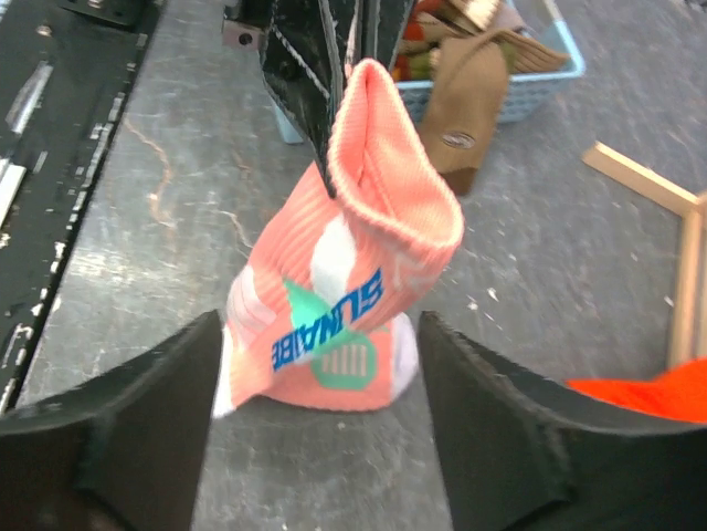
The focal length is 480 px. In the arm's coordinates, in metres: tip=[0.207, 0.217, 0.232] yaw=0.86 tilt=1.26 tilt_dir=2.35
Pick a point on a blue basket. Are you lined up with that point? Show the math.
Blue basket: at (531, 89)
Where the gripper would land if lowered straight down: (272, 368)
Error right in the image ~ 0.239 m
Error up in the image ~ 0.274 m
Image right, in the arm's axes = (cos(yaw), sin(yaw)) = (cos(0.86), sin(0.86)) = (0.652, 0.758)
Image up, in the arm's axes = (-sin(yaw), cos(yaw)) = (-0.758, 0.652)
Move = error right * image right + error up * image up = 0.239 * (0.652, 0.758) + 0.274 * (-0.758, 0.652) = (-0.052, 0.360) m
New position = tip + move = (0.207, 0.217) + (-0.052, 0.360) = (0.155, 0.577) m
Distance to move = sqrt((-0.052)**2 + 0.360**2) = 0.364 m
Lined up (within 0.02 m)? 0.364 >= 0.02, so no
